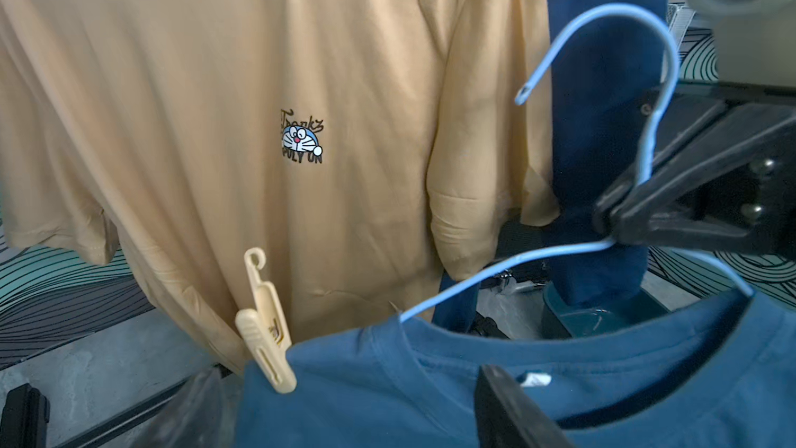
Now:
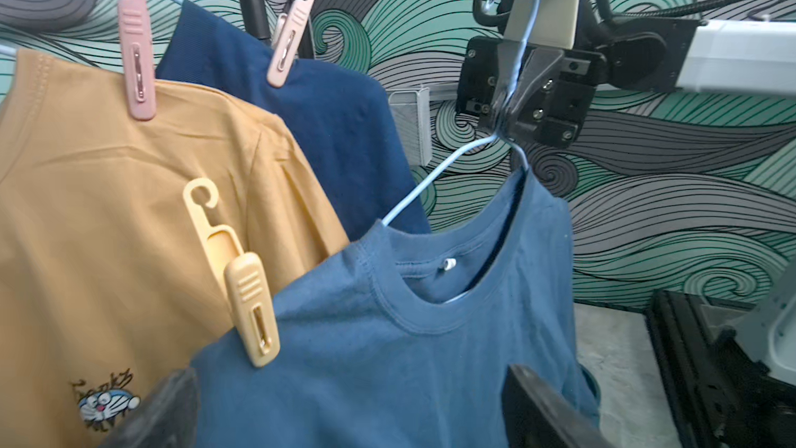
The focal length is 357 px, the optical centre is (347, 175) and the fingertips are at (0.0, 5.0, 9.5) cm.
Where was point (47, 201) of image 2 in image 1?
out of view
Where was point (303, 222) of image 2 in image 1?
[512, 39]
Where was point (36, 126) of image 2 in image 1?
out of view
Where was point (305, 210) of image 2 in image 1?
[520, 28]
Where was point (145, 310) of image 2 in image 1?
[349, 73]
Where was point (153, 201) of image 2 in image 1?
out of view
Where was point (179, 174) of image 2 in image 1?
out of view
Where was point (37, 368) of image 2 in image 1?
[267, 88]
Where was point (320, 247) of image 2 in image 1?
[519, 72]
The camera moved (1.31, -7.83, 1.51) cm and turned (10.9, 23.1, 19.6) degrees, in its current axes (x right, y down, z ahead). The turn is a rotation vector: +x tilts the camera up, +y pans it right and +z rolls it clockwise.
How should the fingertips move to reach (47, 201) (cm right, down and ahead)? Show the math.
In image 1: out of view, so can't triangulate
Depth by eye ≈ 19.0 cm
Right of the camera = (x - centre x) × depth / focal length = (47 - 347) × 19.0 / 357 = -16.0 cm
Down from the camera = (y - centre y) × depth / focal length = (201 - 175) × 19.0 / 357 = 1.4 cm
From the fingertips = (right, down, depth) - fingertips = (-16.0, 1.4, 19.0) - (0.0, 5.0, 9.5) = (-16.0, -3.6, 9.5) cm
Would closing now pinch that exact spot? no
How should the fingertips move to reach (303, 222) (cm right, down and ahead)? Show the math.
In image 1: (512, 39)
Lens distortion: small, but non-square pixels can throw off triangulation
Depth by eye ≈ 25.3 cm
Right of the camera ≈ -3.2 cm
Down from the camera ≈ 3.1 cm
From the fingertips = (right, down, depth) - fingertips = (-3.2, 3.1, 25.3) - (0.0, 5.0, 9.5) = (-3.2, -1.9, 15.8) cm
Would closing now pinch that exact spot? no
